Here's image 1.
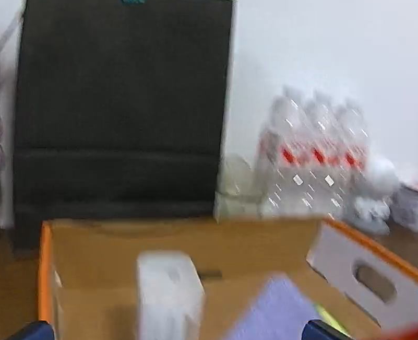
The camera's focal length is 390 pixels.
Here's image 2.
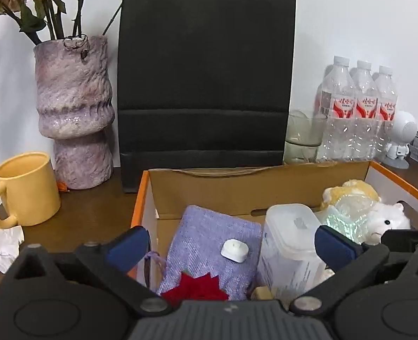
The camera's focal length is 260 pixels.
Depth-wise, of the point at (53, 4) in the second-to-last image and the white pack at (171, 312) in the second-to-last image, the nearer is the white pack at (171, 312) in the second-to-last image.
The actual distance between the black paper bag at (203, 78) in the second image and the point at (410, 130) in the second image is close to 492 mm.
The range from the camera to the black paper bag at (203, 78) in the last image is 361 mm.
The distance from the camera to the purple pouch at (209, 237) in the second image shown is 287 mm.
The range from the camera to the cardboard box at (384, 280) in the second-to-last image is 376 mm.
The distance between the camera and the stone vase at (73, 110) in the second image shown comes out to 343 mm.
